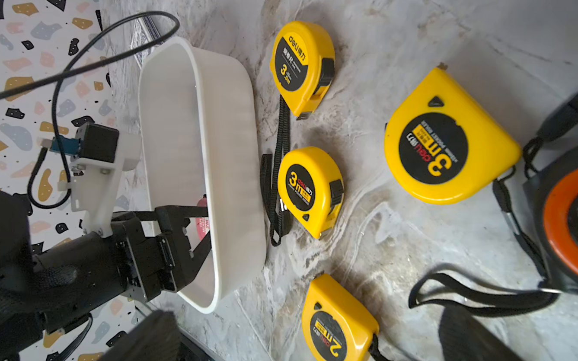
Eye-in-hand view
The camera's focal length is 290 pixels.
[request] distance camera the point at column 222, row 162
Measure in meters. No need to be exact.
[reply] 0.26 m
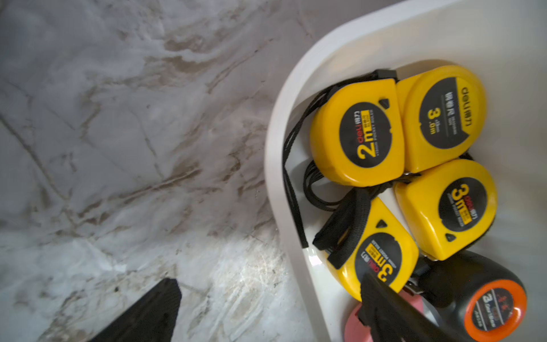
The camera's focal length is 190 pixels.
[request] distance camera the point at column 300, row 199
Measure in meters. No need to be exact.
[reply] 0.14 m
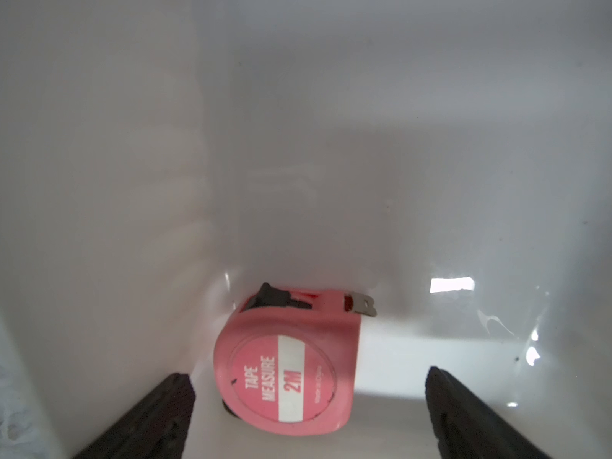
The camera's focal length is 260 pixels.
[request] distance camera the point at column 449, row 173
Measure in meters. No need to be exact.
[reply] 0.09 m
